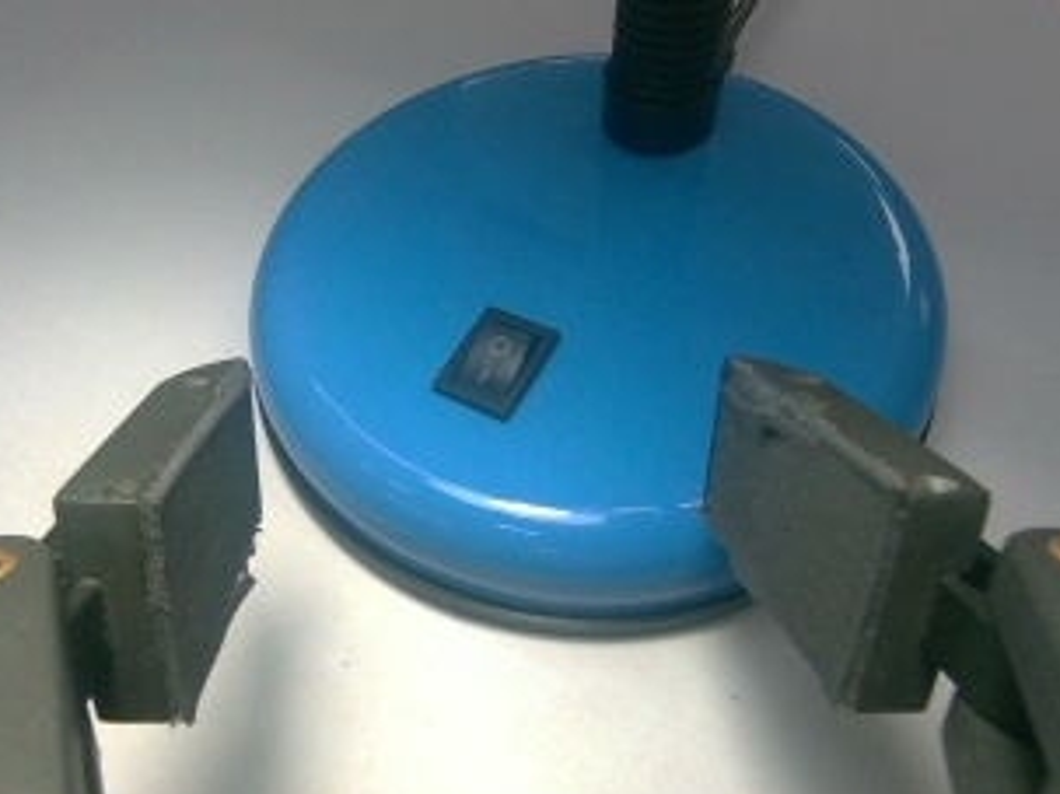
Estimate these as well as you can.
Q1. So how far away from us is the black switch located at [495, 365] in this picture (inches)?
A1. 5.4in

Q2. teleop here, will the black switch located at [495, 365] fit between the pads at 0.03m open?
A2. yes

